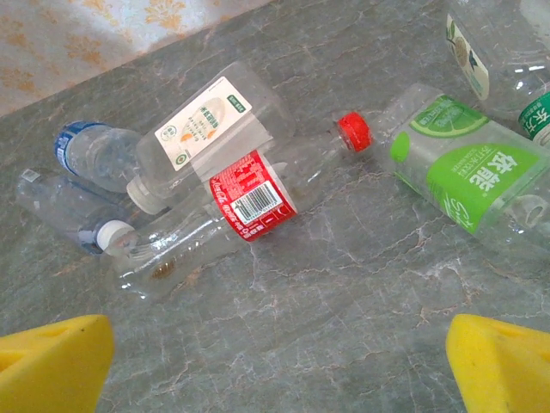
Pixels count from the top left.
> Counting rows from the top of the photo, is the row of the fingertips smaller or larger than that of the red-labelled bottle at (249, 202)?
larger
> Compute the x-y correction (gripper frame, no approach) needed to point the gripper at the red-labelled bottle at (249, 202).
left 2.1 cm / down 3.4 cm
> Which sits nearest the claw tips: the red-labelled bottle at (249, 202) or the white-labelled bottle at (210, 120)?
red-labelled bottle
